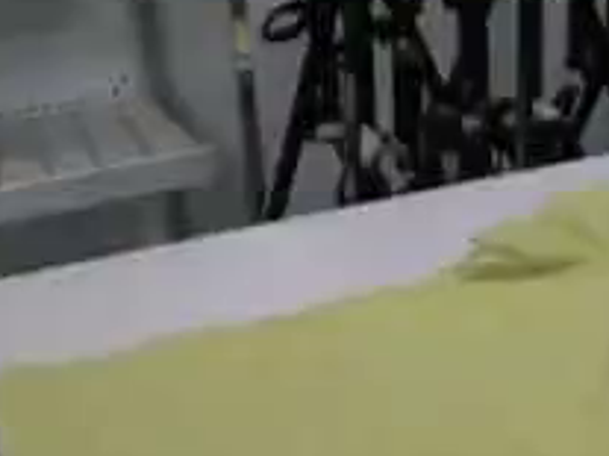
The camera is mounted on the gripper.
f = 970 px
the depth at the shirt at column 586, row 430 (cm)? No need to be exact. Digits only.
39
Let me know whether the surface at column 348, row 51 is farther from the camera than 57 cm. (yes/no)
yes
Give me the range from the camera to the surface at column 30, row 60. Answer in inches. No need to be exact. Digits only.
54
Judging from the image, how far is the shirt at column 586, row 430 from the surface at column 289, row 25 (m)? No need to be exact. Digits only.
1.08
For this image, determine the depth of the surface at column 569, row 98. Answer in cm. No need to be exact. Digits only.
153
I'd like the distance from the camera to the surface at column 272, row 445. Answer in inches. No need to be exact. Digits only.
16
